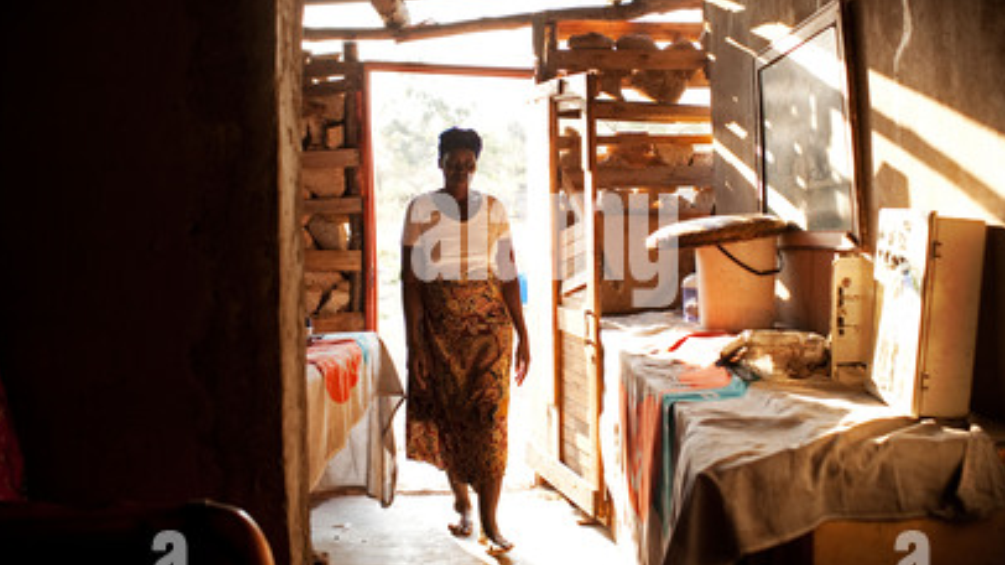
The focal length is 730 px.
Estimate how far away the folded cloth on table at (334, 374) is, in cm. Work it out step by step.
Edges: (337, 339), (337, 404)
Physical size ≈ 31.5 cm
Apparent size = 404 - 339 = 65 px
Depth = focal length × physical size / apparent size = 730 × 31.5 / 65 = 353.8 cm
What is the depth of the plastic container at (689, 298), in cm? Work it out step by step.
Edges: (689, 274), (690, 322)
Physical size ≈ 25.8 cm
Apparent size = √((690 - 689)² + (322 - 274)²) = 48 px
Depth = focal length × physical size / apparent size = 730 × 25.8 / 48 = 392.4 cm
